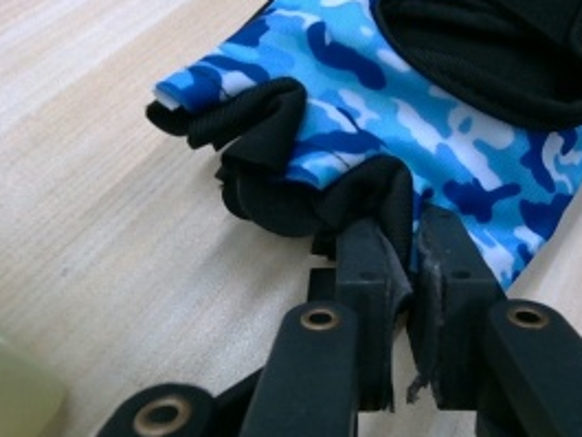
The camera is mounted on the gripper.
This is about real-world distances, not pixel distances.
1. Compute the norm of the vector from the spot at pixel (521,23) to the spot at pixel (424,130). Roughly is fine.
0.03 metres
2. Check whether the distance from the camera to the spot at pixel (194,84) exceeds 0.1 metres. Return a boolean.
false
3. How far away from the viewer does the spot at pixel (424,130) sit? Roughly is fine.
0.09 metres
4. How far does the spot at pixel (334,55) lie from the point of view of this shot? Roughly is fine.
0.09 metres
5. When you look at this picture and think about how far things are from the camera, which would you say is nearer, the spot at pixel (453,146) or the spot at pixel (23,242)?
the spot at pixel (453,146)
